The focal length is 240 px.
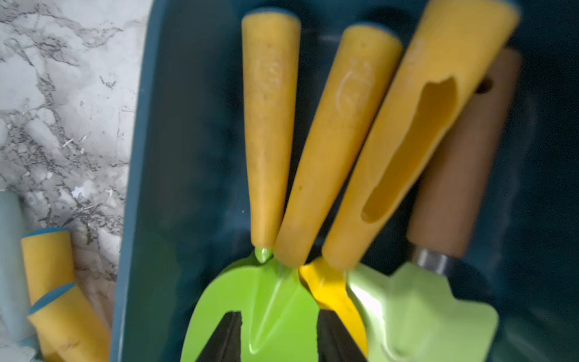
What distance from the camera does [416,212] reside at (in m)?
0.109

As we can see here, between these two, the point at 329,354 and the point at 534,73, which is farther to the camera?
the point at 534,73

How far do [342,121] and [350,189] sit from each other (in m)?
0.027

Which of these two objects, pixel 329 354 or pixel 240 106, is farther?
pixel 240 106

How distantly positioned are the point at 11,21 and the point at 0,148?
0.089 metres

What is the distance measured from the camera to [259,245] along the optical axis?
12.3 centimetres

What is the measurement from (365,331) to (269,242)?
0.063 m

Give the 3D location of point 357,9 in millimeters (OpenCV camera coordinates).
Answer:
(29, -70, 110)

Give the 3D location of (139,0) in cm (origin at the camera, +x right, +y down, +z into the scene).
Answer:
(-9.5, -10.6, 14.9)

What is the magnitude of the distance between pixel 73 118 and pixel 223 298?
16.1 centimetres

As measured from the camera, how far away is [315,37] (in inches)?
4.89

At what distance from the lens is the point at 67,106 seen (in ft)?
0.530

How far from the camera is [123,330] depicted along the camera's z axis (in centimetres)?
8.3

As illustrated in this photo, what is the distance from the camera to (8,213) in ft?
0.514

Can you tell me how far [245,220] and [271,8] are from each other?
0.316ft

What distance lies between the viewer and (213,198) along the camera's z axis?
124mm

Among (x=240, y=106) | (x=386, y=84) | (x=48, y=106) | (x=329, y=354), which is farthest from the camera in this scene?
(x=48, y=106)

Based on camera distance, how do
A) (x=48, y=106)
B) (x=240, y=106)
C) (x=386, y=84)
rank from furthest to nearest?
(x=48, y=106)
(x=240, y=106)
(x=386, y=84)

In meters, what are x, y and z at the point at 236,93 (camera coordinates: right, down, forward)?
(-0.027, -0.041, 0.121)

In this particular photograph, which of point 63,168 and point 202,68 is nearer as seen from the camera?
point 202,68

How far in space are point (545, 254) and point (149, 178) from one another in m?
0.156

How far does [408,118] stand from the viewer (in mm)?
89

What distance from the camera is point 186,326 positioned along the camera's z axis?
0.394 ft
